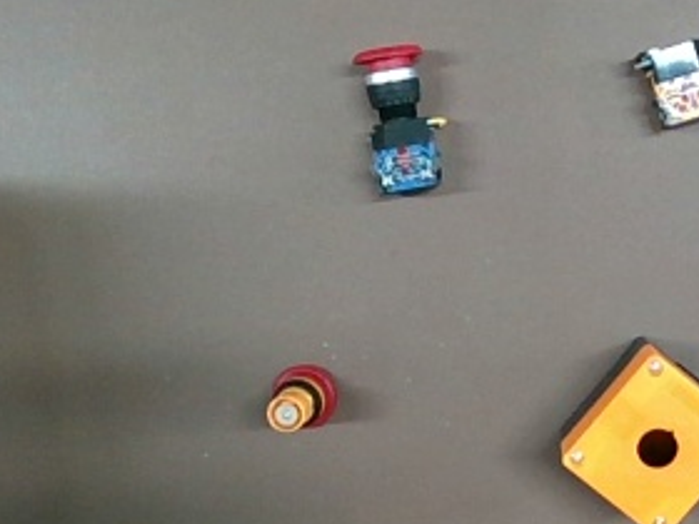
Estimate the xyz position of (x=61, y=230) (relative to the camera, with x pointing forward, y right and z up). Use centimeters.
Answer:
(60.0, -16.3, 1.6)

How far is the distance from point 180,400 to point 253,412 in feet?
0.144

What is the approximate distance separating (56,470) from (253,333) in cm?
15.1

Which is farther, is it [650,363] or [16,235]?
[16,235]

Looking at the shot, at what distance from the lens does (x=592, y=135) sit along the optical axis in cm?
53.7

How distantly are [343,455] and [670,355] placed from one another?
20.3 cm

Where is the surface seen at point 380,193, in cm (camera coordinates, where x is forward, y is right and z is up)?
(56.3, 1.9, 3.8)

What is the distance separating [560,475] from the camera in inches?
21.95

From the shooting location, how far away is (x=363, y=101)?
0.560m

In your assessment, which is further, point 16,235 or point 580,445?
point 16,235

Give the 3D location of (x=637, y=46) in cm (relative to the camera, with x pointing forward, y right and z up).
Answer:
(52.8, 15.9, 12.0)

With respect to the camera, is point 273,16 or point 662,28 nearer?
point 662,28

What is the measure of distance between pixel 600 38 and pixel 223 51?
210 mm

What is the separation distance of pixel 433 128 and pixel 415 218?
0.169 feet

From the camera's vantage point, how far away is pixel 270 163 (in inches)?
22.56

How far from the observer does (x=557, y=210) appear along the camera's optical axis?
544 millimetres

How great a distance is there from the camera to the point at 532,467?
0.561 m

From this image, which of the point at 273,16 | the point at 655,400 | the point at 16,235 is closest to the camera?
the point at 655,400

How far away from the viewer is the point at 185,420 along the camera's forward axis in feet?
1.960

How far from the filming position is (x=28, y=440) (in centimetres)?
61.7

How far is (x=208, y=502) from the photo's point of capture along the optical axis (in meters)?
0.600

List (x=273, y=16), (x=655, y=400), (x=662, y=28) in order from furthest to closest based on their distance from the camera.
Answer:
(x=273, y=16) > (x=662, y=28) > (x=655, y=400)

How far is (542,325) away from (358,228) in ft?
0.394
